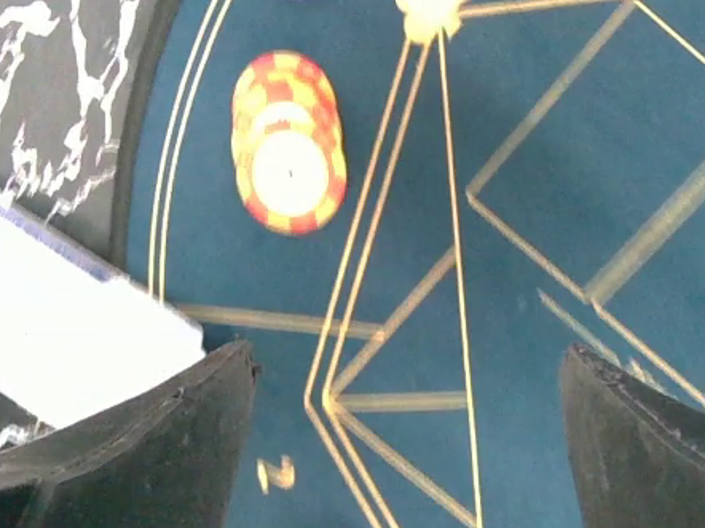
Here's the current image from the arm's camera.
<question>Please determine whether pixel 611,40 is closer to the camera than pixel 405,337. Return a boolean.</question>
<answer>true</answer>
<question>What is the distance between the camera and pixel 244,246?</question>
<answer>24.8 centimeters</answer>
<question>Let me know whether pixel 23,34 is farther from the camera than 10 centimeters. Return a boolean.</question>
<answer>true</answer>
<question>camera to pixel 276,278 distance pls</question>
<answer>24.8 centimeters</answer>
